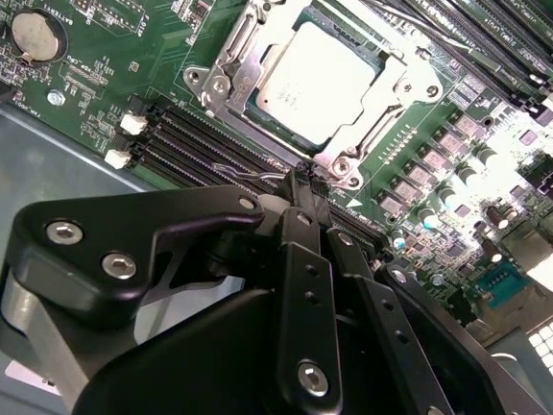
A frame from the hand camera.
<question>What distance is the surface at (x=41, y=214) from the camera at?
(A) 52mm
(B) 73mm
(C) 103mm
(D) 37mm</question>
<answer>B</answer>
<question>Please report the distance between the lens and the surface at (x=437, y=218).
(A) 92mm
(B) 198mm</question>
<answer>B</answer>
<question>How far is the closed cpu cover at (x=395, y=82) from me, looking through this camera?
(A) 166mm
(B) 109mm</question>
<answer>A</answer>
<question>Give the 3D distance separating the surface at (x=415, y=402) and the closed cpu cover at (x=395, y=82).
(A) 249mm
(B) 75mm
(C) 136mm</question>
<answer>C</answer>
<question>Distance of the surface at (x=12, y=245) from the lens?
(A) 68mm
(B) 103mm</question>
<answer>A</answer>
